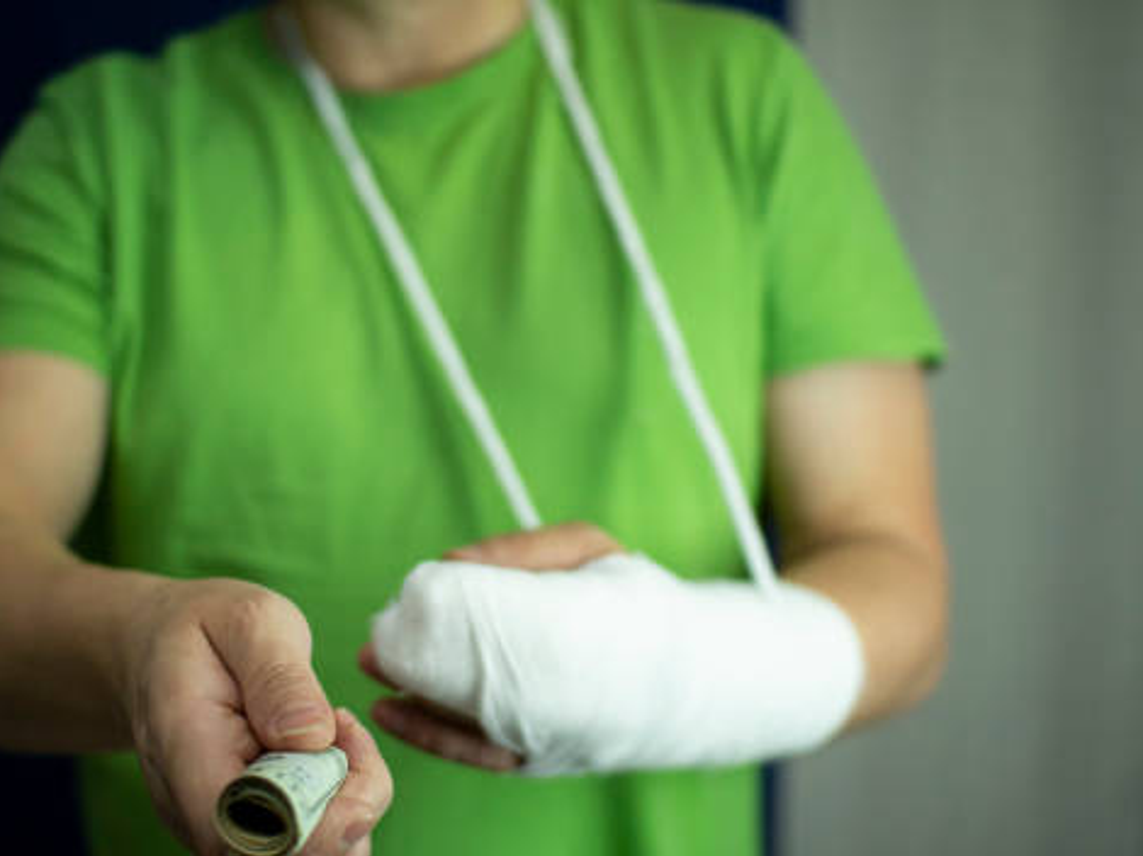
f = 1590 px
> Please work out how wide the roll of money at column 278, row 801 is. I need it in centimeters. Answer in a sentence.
A gripper closing on the roll of money at column 278, row 801 needs an opening of about 3.2 cm.
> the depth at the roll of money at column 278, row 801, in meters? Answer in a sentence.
The camera sees the roll of money at column 278, row 801 at a depth of 0.528 m.
